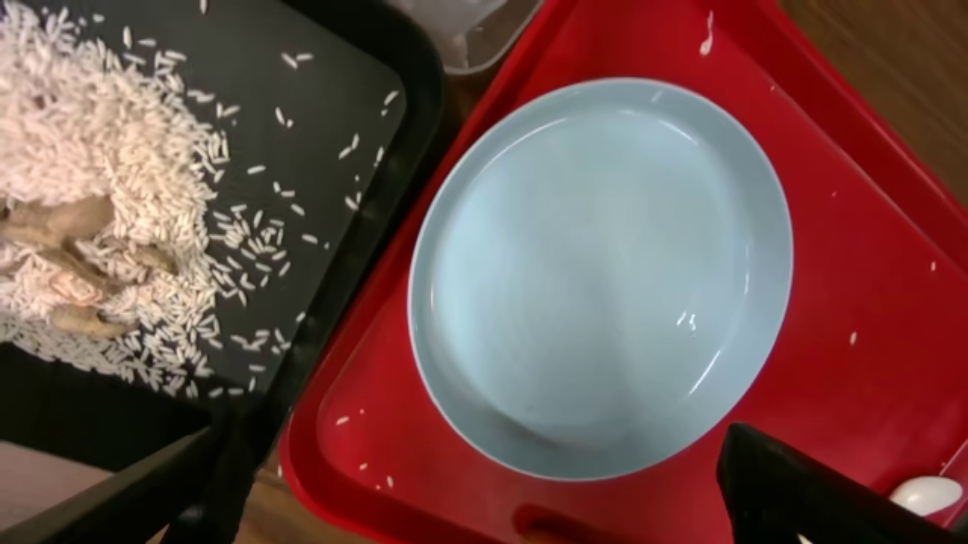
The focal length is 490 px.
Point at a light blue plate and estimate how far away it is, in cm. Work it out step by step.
Position in the image: (602, 271)
Edge pixels: (472, 443), (728, 115)
Span in pixels = sqrt((728 - 472)^2 + (443 - 115)^2) = 416 px
Physical span: about 18.6 cm
Distance = focal length * physical span / span in pixels = 490 * 18.6 / 416 = 21.9 cm
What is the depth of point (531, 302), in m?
0.232
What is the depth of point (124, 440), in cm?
20.2
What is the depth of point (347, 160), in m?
0.201
